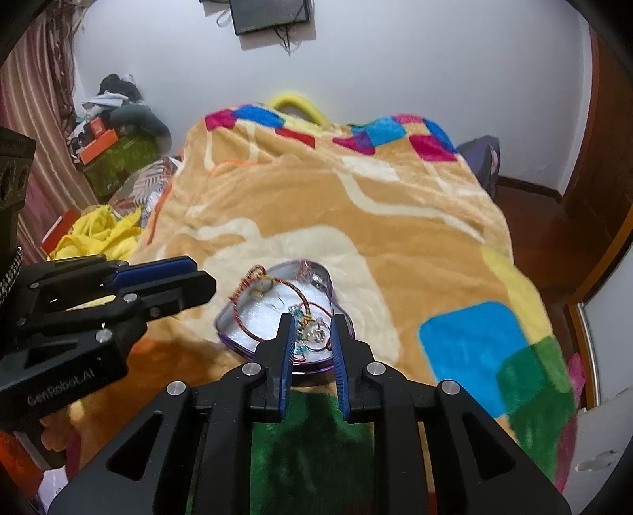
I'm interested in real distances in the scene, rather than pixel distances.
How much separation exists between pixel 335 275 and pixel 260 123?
1.685 ft

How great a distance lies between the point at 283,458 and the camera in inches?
4.74

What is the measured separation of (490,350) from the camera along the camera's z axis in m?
0.145

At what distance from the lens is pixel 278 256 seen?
25.3cm

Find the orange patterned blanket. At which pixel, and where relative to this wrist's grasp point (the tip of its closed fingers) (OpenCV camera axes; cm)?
(356,222), offset (5.1, -8.0, 13.0)

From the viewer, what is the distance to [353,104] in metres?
1.133

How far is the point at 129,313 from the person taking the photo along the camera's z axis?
0.252 ft

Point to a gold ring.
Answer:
[315, 335]

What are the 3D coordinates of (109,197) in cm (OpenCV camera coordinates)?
(-141.6, -46.3, 126.2)

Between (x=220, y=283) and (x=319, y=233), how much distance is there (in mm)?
114

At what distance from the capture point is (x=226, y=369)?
0.174 meters

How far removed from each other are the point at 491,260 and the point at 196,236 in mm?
346

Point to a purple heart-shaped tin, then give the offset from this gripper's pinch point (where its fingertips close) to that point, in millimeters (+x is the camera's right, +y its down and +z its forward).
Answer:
(230, 333), offset (-57, 14, 34)

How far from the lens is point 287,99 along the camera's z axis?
1129 mm

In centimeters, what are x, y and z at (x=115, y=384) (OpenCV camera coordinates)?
(-15.7, 9.9, 13.3)

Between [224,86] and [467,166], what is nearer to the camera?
[467,166]

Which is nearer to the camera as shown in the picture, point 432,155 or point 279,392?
point 279,392

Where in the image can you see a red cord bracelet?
[253,321]

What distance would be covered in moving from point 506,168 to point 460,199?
138.1cm

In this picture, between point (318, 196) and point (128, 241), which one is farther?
point (128, 241)

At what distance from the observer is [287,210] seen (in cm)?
27.7
